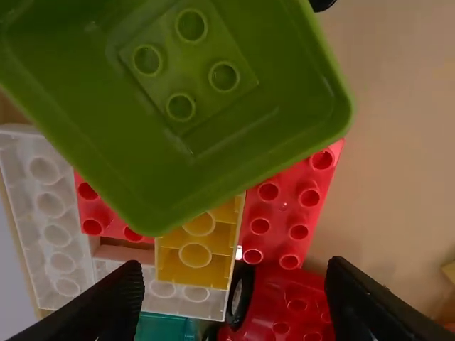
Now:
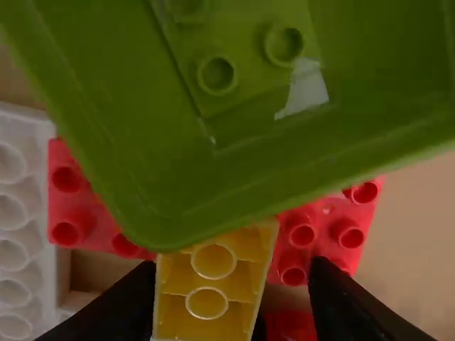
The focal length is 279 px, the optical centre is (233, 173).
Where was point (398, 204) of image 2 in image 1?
[357, 179]
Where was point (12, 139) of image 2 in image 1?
[47, 153]
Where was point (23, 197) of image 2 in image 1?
[60, 193]
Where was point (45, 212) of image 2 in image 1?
[77, 203]
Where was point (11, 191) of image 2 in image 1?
[51, 190]
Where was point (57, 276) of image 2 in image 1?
[92, 250]
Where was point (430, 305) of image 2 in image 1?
[398, 262]
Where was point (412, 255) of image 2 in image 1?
[376, 221]
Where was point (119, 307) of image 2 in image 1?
on the gripper
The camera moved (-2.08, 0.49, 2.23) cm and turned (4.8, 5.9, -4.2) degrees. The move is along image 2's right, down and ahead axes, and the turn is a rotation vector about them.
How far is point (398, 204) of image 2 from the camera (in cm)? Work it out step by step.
Match in image 1: (357, 179)
Lens distortion: small
Without the rotation = (357, 179) rotated by (-4.8, -5.9, 4.2) degrees = (323, 210)
Disparity in x = 323 - 398 = -75 px
Pixels from centre = 323 - 233 = 90 px
Depth = (focal length * move right - pixels from centre * move ahead) / disparity = (279 * (-2.08) - 90 * 2.23) / (-75) = (-580.32 - 200.7) / (-75) = -781.02 / (-75) = 10.4 cm
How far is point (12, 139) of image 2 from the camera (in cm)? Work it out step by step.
Match in image 1: (47, 153)
Lens distortion: small
Without the rotation = (47, 153) rotated by (-4.8, -5.9, 4.2) degrees = (5, 160)
Disparity in y = 160 - 139 = 21 px
Pixels from centre = 160 - 173 = -13 px
Depth = (focal length * move down - pixels from centre * move ahead) / disparity = (279 * 0.49 - (-13) * 2.23) / 21 = (136.71 - (-28.99)) / 21 = 165.7 / 21 = 7.9 cm
